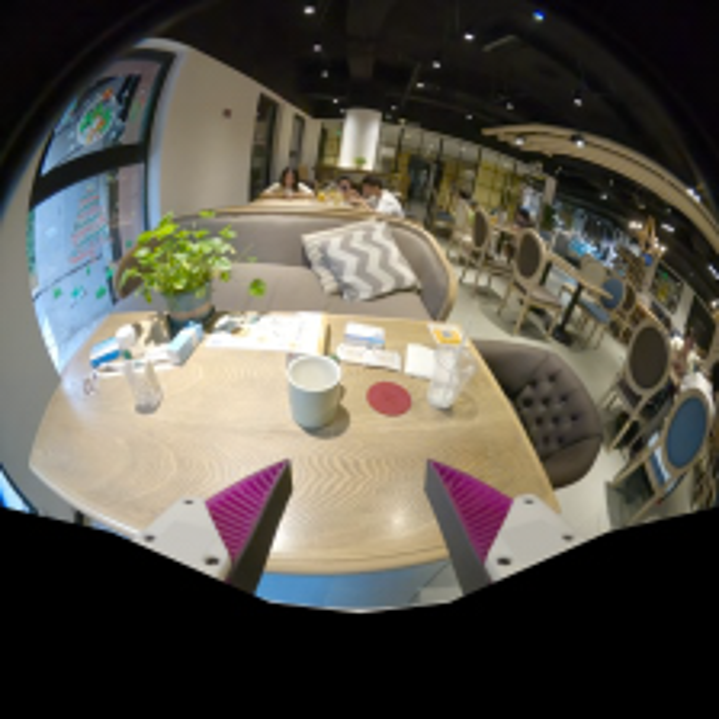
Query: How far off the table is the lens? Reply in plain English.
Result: The lens's height over the table is 39 cm.
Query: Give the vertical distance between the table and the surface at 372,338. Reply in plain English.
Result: Relative to the table, the height of the surface at 372,338 is 2 cm.
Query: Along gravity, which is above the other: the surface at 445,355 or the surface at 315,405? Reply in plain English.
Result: Of the surface at 445,355 and the surface at 315,405, the surface at 445,355 is higher.
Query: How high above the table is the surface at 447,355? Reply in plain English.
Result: The surface at 447,355 is 10 cm above the table.
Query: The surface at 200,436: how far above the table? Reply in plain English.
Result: Relative to the table, the height of the surface at 200,436 is 0 cm.
